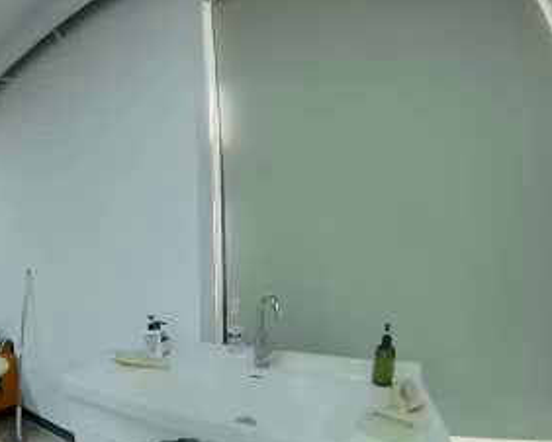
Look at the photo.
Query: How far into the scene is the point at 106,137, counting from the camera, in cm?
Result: 129.3 cm
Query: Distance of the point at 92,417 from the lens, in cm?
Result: 60.6 cm
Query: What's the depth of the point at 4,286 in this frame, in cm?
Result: 140.4 cm
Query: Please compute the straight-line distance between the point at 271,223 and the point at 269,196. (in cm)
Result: 11.3 cm
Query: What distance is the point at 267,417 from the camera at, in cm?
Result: 58.0 cm
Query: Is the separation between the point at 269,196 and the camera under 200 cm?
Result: Yes
